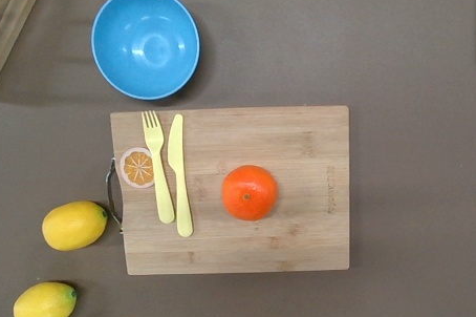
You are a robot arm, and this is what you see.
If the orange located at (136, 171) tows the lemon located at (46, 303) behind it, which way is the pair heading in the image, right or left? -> right
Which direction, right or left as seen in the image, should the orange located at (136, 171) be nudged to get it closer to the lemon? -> left
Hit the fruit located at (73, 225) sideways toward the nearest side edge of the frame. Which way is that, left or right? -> left
